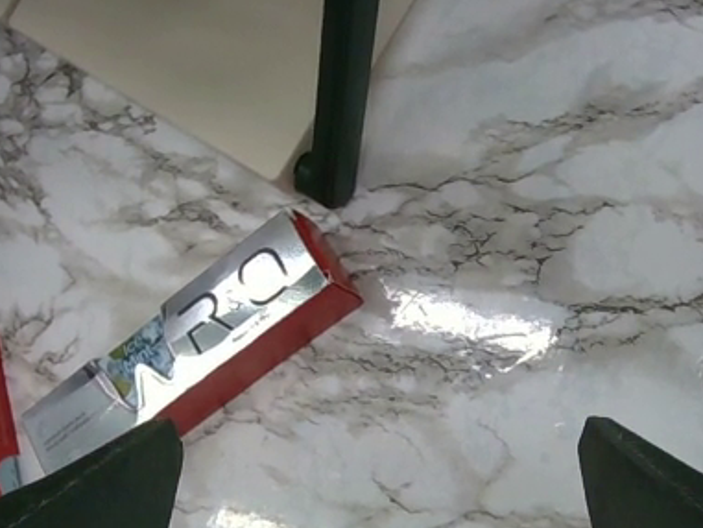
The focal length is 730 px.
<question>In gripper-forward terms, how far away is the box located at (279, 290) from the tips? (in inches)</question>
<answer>6.2 in in the pointing direction.</answer>
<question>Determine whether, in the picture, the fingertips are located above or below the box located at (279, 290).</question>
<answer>The fingertips appear below the box located at (279, 290) in the picture.</answer>
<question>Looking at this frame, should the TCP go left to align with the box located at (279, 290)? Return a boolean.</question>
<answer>true</answer>
